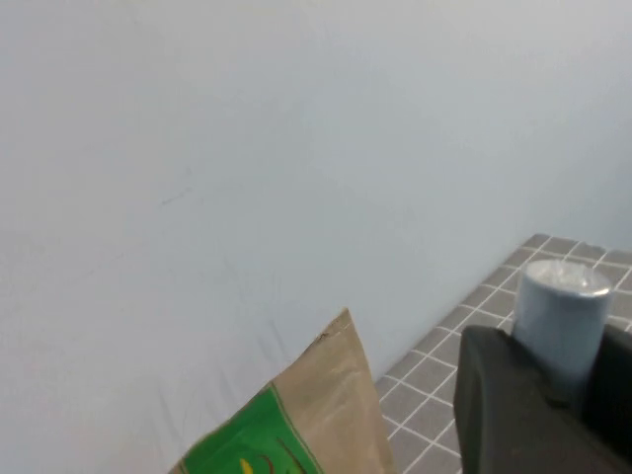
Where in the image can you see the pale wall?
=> column 248, row 148
